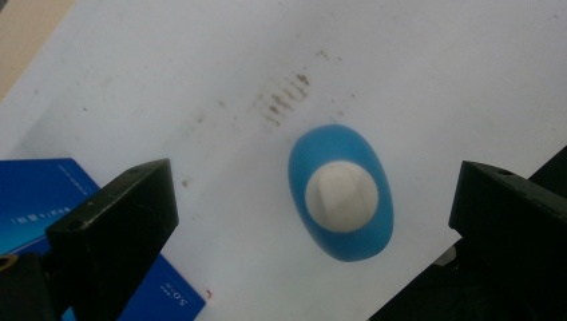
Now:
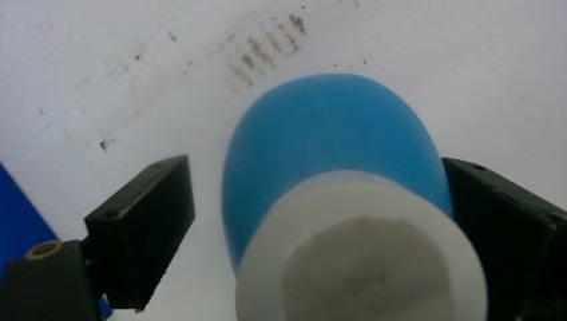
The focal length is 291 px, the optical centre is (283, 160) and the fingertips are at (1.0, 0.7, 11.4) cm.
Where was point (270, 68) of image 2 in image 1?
[290, 111]
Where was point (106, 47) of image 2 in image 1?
[178, 118]
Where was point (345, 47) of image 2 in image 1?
[338, 88]
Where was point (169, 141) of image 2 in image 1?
[229, 173]
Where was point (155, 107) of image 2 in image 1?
[216, 152]
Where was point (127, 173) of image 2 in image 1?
[203, 201]
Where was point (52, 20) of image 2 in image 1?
[143, 107]
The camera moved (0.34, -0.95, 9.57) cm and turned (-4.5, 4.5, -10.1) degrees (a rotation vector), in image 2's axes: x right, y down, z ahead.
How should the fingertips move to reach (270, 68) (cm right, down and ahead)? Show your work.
Same point in image 1: (290, 111)
Lens distortion: small
Corrected for the turn = (290, 111) rotated by (4.5, -4.5, 10.1) degrees = (278, 87)
Disparity in y = 87 - 68 = 19 px
Pixels from centre = 87 - 160 = -73 px
Depth = (focal length × move down - pixels from centre × move ahead) / disparity = (291 × (-0.95) - (-73) × 9.57) / 19 = (-276.45 - (-698.61)) / 19 = 422.16 / 19 = 22.2 cm
Right of the camera = (x - centre x) × depth / focal length = (270 - 283) × 22.2 / 291 = -1.0 cm
Down from the camera = (y - centre y) × depth / focal length = (68 - 160) × 22.2 / 291 = -7.0 cm
From the fingertips = (right, down, depth) - fingertips = (-1.0, -7.0, 22.2) - (1.0, 0.7, 11.4) = (-2.0, -7.7, 10.8) cm
If I closed now, would that point be between the fingertips? no
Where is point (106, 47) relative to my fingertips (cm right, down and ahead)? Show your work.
Same point in image 1: (178, 118)
Lens distortion: small
Corrected for the turn = (178, 118) rotated by (4.5, -4.5, 10.1) degrees = (161, 72)
Disparity in x = 161 - 106 = 55 px
Pixels from centre = 161 - 283 = -122 px
Depth = (focal length × move right - pixels from centre × move ahead) / disparity = (291 × 0.34 - (-122) × 9.57) / 55 = (98.94 - (-1167.54)) / 55 = 1266.48 / 55 = 23.0 cm
Right of the camera ≈ -14.1 cm
Down from the camera ≈ -9.1 cm
From the fingertips = (right, down, depth) - fingertips = (-14.1, -9.1, 23.0) - (1.0, 0.7, 11.4) = (-15.1, -9.8, 11.6) cm
If I closed now, would that point be between the fingertips? no
